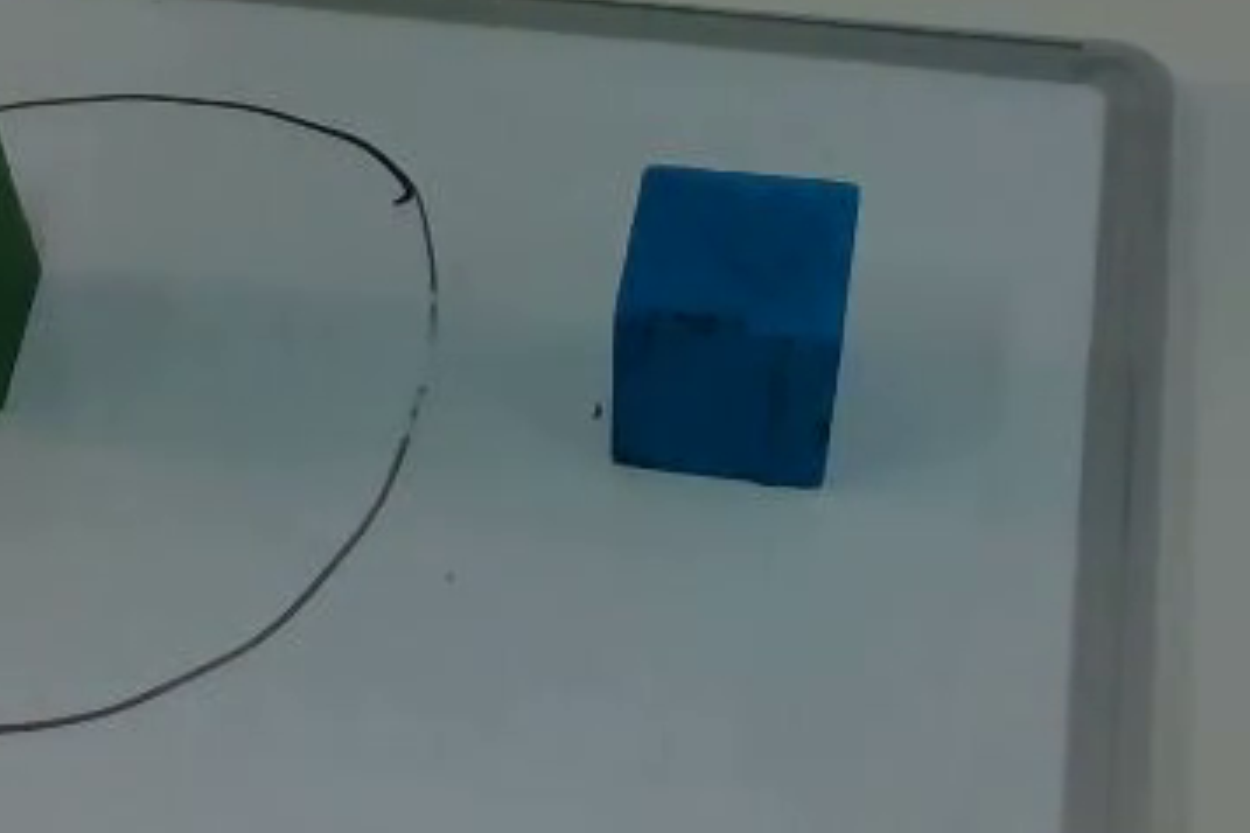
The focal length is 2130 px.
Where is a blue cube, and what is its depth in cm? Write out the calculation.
Location: (733, 323)
Opposite edges: (710, 479), (747, 173)
Size in the image = √((747 - 710)² + (479 - 173)²) = 308 px
True size ≈ 6.8 cm
Depth = focal length × true size / size in the image = 2130 × 6.8 / 308 = 47.0 cm
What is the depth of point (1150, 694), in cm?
44.0
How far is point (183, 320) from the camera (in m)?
0.523
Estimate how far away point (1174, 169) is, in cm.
54.6
